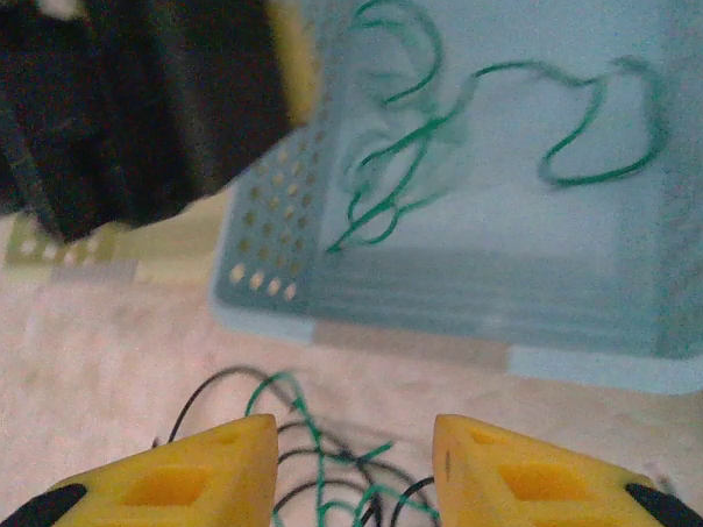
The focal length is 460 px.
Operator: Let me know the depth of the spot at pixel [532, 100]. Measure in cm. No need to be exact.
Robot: 26 cm.
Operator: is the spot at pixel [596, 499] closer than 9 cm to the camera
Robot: Yes.
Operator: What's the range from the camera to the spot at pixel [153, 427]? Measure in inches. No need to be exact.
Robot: 13 in.
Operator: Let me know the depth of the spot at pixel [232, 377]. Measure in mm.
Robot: 310 mm.
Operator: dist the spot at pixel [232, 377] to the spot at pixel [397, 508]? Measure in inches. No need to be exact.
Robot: 5 in.
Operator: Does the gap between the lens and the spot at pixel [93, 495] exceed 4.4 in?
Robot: No.
